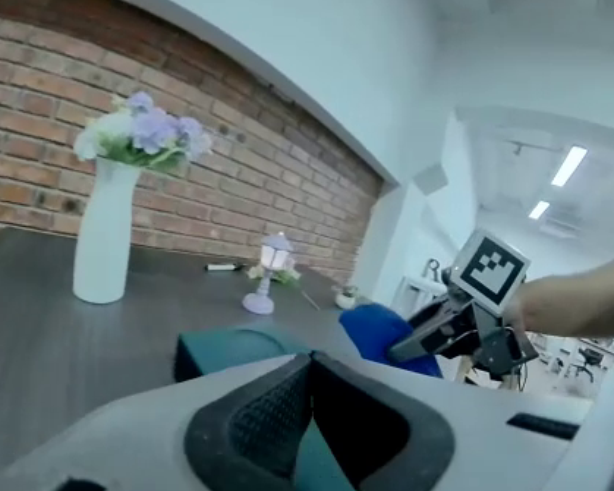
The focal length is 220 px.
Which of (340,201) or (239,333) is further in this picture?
(340,201)

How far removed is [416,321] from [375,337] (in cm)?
7.1

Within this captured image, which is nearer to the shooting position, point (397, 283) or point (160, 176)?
point (160, 176)

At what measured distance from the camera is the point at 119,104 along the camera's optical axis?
25.5cm

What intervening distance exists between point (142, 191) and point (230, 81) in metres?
0.46

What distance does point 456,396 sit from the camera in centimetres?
6.2

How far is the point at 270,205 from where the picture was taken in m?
0.90

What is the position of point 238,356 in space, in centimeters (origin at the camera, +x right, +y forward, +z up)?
(-7.9, 23.4, -12.9)

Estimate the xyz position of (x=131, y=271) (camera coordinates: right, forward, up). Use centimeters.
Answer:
(-40.8, 43.1, -6.3)

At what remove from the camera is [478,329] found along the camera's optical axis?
0.19 meters

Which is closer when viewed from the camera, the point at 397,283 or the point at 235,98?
the point at 235,98

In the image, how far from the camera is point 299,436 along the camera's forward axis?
0.09 metres

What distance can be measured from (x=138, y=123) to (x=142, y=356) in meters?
0.33

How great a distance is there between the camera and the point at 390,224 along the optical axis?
141.9 centimetres

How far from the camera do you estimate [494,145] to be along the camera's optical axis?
251.0 centimetres

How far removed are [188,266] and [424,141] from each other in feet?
5.03

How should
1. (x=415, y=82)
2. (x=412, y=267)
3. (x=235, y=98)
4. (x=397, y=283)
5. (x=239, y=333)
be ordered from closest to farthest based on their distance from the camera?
(x=239, y=333) → (x=235, y=98) → (x=415, y=82) → (x=397, y=283) → (x=412, y=267)

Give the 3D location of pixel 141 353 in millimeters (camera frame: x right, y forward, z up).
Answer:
(-224, 240, -148)

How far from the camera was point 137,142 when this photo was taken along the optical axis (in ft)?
0.83

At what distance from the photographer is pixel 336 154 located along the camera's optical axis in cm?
107.9

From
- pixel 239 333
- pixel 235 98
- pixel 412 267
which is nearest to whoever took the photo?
pixel 239 333

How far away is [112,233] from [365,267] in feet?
4.62

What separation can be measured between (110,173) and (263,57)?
0.56 metres
